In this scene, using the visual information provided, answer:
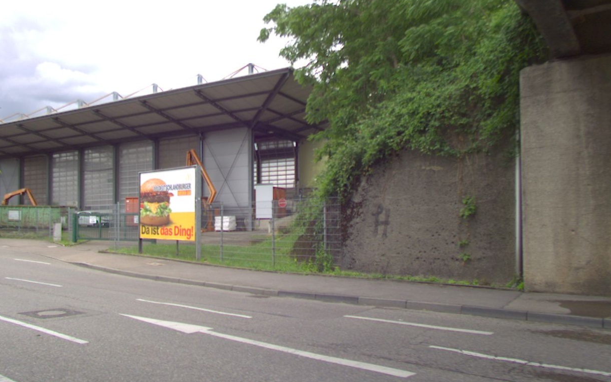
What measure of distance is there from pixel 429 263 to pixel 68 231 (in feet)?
94.1

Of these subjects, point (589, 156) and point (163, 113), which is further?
point (163, 113)

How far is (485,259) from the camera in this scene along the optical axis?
11419 millimetres

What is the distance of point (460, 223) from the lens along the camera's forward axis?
11.8 m

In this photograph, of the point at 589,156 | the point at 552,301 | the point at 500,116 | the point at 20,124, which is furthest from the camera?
the point at 20,124

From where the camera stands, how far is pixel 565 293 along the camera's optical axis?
964 cm

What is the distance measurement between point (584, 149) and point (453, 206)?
2.83m

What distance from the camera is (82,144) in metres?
45.4

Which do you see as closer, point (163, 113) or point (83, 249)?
point (83, 249)

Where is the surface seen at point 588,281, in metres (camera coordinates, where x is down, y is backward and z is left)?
(1.64, -9.95, -5.16)

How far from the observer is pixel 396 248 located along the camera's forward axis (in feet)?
41.4

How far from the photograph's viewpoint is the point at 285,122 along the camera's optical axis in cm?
4019

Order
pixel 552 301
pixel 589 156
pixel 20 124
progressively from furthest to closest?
pixel 20 124 > pixel 589 156 > pixel 552 301

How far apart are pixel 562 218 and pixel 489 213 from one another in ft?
5.07

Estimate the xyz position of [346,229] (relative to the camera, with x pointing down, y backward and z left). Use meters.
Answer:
(1.01, -13.77, -1.08)

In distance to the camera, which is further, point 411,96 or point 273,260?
point 273,260

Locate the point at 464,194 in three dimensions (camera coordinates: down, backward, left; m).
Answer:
(0.09, -11.88, -3.53)

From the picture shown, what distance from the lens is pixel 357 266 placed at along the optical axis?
1330cm

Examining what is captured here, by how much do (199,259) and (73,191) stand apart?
36616 millimetres

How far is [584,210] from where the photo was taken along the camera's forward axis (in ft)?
32.9

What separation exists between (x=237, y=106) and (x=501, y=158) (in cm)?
2608

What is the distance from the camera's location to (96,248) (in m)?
23.2

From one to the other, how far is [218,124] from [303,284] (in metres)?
29.6
